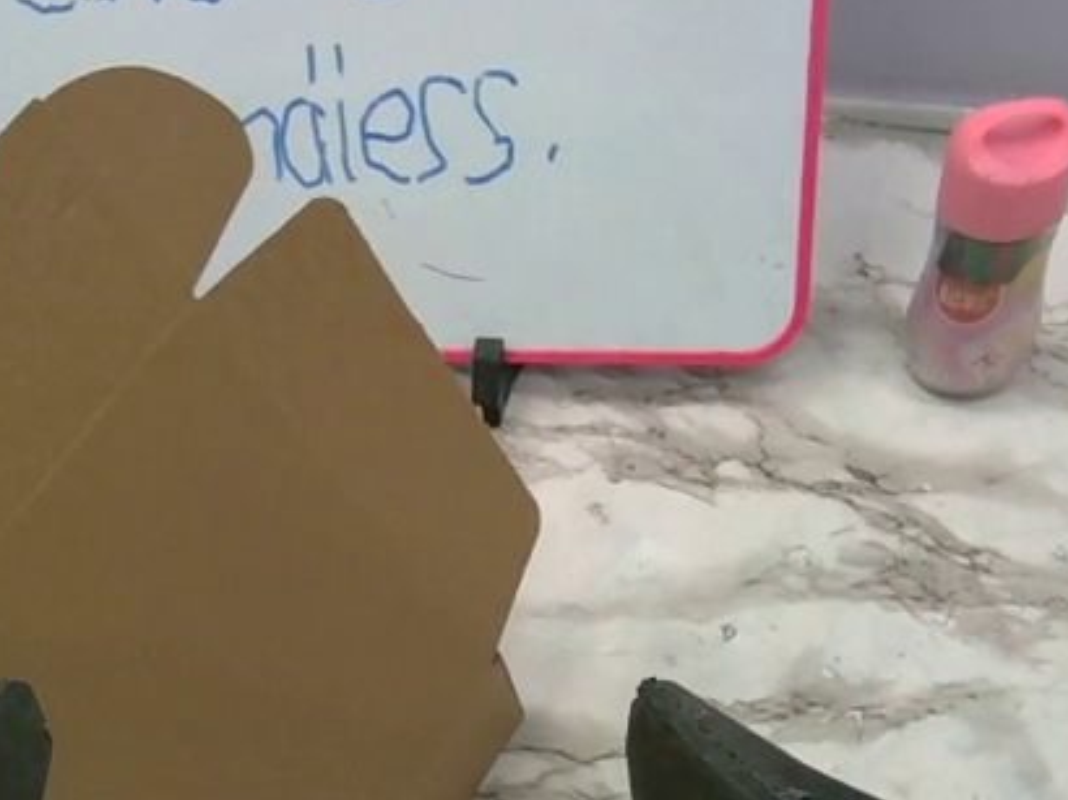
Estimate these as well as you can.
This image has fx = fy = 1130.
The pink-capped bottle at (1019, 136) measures 39 mm across.
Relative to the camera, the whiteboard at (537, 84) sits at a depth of 476 mm.
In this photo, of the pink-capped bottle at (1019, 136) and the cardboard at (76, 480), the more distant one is the pink-capped bottle.
